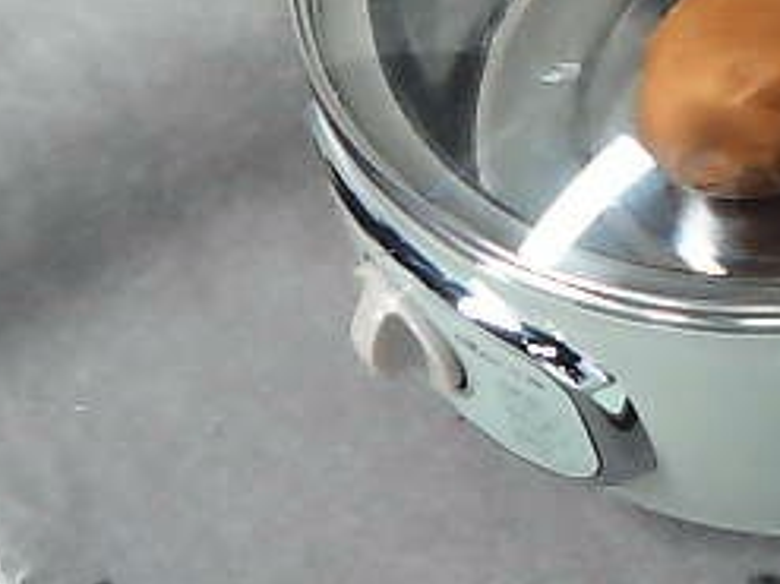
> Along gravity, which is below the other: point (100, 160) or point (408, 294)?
Point (100, 160).
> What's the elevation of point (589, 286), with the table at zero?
Approx. 5.2 inches.
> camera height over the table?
Approx. 15.0 inches.
